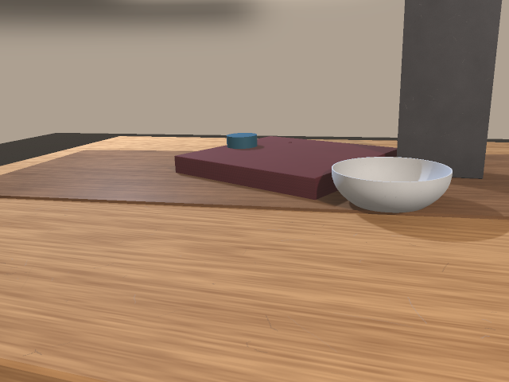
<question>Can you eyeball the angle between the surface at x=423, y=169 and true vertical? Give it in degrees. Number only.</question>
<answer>13</answer>
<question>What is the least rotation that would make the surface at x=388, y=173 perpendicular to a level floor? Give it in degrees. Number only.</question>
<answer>28</answer>
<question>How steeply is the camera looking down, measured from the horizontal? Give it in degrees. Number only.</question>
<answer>15</answer>
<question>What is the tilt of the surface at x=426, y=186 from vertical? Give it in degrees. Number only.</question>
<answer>6</answer>
